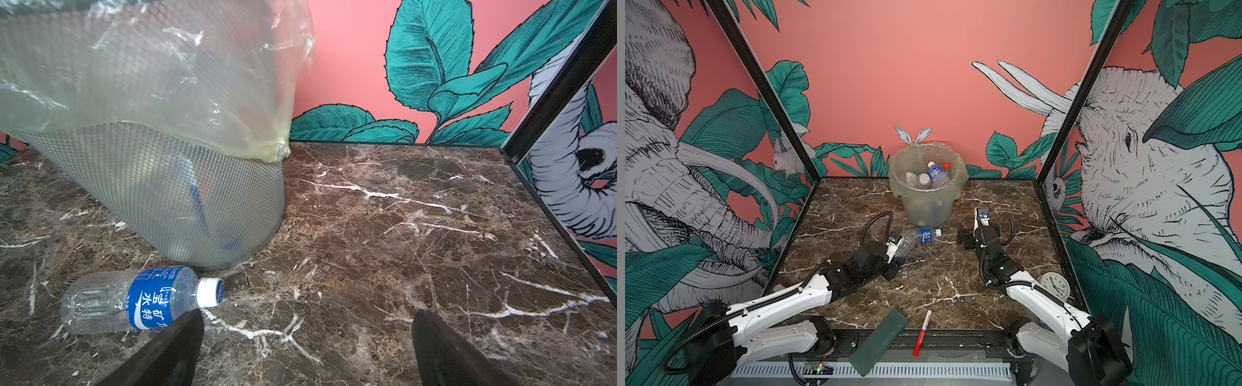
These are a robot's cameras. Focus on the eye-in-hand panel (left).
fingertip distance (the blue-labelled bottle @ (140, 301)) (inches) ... 8.8
